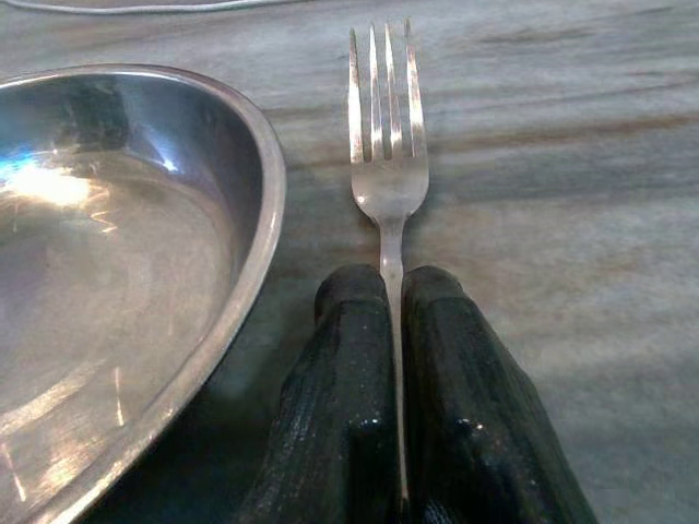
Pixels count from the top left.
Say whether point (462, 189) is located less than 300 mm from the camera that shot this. yep
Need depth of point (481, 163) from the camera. Seen from the camera, point (481, 163) lies at a depth of 137 mm.
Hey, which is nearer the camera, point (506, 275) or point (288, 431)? Out of point (506, 275) and point (288, 431), closest to the camera is point (288, 431).
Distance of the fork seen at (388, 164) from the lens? Relative to the camera, the fork seen at (388, 164) sits at a depth of 138 mm.
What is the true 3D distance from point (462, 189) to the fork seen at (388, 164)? The direct distance between point (462, 189) and the fork seen at (388, 164) works out to 24 mm.
